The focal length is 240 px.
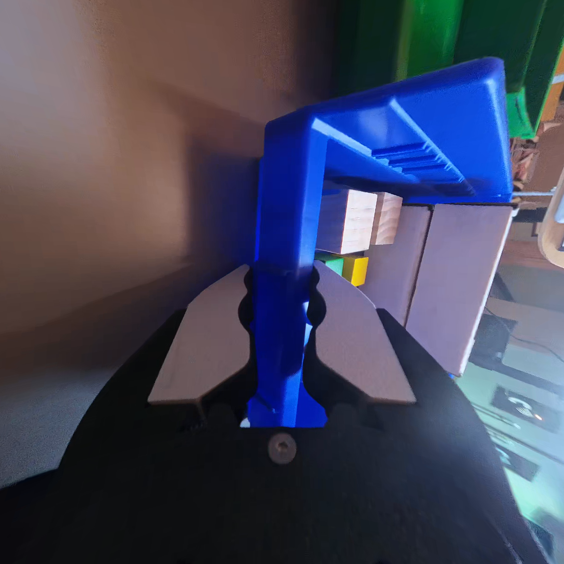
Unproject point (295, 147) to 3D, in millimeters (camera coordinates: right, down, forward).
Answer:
(5, -54, 95)

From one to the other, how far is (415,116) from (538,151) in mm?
1756

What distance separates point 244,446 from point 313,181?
0.307 feet

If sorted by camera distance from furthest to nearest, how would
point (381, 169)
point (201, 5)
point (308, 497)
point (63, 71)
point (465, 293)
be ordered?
1. point (465, 293)
2. point (381, 169)
3. point (201, 5)
4. point (63, 71)
5. point (308, 497)

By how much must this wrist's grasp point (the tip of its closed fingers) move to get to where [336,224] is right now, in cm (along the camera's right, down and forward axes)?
(3.4, -2.7, 0.2)

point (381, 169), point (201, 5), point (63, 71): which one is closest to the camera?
point (63, 71)

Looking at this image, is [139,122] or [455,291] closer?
[139,122]

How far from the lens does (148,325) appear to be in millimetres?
116

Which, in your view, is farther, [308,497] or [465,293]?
[465,293]

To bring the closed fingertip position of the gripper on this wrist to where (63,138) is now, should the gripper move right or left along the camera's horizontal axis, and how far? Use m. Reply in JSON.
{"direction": "left", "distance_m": 0.074}

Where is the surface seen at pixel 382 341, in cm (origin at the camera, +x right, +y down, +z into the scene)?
(3.3, 2.0, 7.9)

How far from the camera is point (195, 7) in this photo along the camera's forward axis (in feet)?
0.319

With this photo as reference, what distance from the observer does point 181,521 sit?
1.58 inches

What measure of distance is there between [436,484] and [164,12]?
166 mm

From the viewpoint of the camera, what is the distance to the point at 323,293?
10.1 cm

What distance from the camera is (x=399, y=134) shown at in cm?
9.7

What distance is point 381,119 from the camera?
3.40 inches

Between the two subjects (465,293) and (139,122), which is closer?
(139,122)

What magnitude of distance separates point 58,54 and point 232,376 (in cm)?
11.4

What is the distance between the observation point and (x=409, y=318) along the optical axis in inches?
8.95

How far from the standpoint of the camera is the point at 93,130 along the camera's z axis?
8.5 centimetres

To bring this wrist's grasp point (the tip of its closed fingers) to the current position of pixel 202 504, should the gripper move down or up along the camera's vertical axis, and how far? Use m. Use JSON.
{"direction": "down", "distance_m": 0.048}

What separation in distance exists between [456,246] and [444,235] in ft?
0.044

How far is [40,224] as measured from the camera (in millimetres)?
81

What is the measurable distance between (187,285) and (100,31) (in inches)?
3.88

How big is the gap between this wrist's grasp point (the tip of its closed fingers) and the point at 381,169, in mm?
83

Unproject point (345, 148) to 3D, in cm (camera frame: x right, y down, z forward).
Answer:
(2.9, -6.0, 10.7)
